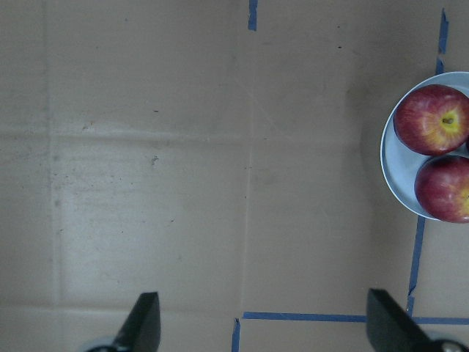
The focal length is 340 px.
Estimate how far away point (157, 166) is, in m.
0.433
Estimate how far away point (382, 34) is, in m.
0.413
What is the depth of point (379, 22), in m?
0.411
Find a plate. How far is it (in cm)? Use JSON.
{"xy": [401, 163], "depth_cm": 42.9}
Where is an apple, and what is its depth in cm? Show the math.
Pixel: (430, 120)
Edge pixels: (430, 84), (430, 155)
Size in the image = 155 − 84 = 71 px
Physical size ≈ 7.7 cm
Distance = focal length × physical size ÷ size in the image = 340 × 7.7 ÷ 71 = 36.9 cm
